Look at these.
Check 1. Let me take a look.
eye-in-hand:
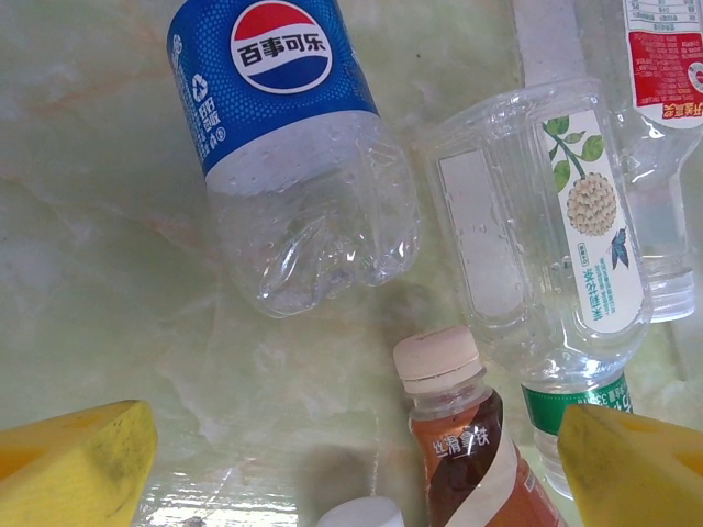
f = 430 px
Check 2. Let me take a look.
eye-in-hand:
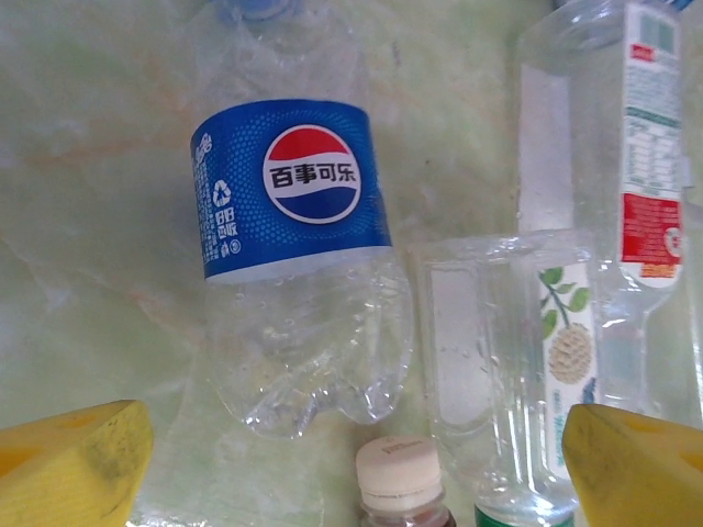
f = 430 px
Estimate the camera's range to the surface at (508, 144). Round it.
~0.22 m
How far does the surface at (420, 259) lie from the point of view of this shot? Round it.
~0.19 m
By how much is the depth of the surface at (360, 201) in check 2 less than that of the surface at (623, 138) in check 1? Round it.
0.05 m
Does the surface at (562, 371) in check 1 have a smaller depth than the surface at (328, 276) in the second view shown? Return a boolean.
False
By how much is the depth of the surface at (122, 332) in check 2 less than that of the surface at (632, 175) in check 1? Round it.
0.04 m
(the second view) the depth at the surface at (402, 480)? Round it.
~0.15 m
